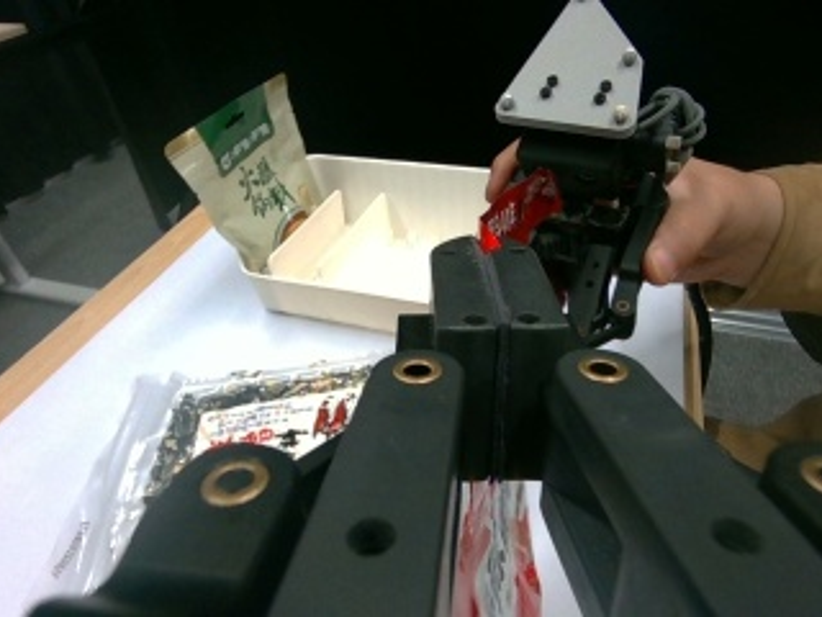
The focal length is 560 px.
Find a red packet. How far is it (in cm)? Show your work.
Pixel: (530, 199)
Edge pixels: (500, 195), (533, 228)
Apparent size = sqrt((533 - 500)^2 + (228 - 195)^2) = 47 px
Physical size: about 2.1 cm
Distance from the camera = focal length * physical size / apparent size = 560 * 2.1 / 47 = 25.0 cm
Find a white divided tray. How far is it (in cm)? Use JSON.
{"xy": [348, 268], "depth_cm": 51.8}
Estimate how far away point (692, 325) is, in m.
0.464
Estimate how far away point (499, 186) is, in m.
0.278
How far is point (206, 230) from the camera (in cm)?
66.1
